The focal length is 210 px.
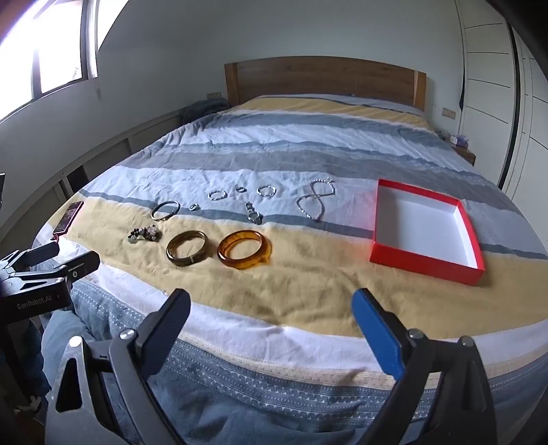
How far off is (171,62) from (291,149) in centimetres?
179.2

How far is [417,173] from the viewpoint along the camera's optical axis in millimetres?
495

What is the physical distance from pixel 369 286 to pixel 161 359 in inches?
9.65

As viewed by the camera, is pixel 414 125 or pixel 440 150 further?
pixel 414 125

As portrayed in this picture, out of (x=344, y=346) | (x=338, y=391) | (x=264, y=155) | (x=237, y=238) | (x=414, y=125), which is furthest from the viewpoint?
(x=414, y=125)

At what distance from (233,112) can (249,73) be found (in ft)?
2.02

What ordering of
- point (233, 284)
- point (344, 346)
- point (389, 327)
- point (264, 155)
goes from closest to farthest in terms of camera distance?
point (389, 327) < point (344, 346) < point (233, 284) < point (264, 155)

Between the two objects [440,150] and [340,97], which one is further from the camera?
[340,97]

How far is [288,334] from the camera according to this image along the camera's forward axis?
0.21 meters

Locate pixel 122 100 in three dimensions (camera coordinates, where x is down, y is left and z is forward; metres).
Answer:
(-0.980, 1.116, 1.058)

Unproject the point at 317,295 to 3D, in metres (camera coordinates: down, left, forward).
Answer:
(0.079, -0.056, 0.245)

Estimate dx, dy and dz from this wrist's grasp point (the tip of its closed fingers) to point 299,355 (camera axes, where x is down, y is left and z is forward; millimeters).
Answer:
(93, -29, 60)

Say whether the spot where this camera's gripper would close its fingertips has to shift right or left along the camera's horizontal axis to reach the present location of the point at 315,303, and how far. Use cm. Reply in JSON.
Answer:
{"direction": "right", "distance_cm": 5.2}

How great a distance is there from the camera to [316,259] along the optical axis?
0.940ft

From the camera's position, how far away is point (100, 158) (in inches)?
41.52

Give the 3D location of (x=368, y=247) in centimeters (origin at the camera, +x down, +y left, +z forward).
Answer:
(2.6, -15.1, 30.4)

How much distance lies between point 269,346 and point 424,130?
151.0 cm

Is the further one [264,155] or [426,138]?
[426,138]

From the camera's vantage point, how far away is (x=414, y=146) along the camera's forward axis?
2.397ft

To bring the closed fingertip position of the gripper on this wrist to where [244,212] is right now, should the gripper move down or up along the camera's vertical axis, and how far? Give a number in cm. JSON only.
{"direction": "up", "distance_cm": 7.2}

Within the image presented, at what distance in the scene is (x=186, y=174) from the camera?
0.56 meters

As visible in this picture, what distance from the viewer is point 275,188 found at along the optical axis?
448 mm

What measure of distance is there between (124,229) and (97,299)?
0.661 feet

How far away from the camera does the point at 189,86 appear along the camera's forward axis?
1685 mm

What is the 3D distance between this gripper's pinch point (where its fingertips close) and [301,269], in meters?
0.15

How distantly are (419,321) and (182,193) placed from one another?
526mm

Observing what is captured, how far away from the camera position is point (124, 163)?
2.277 feet
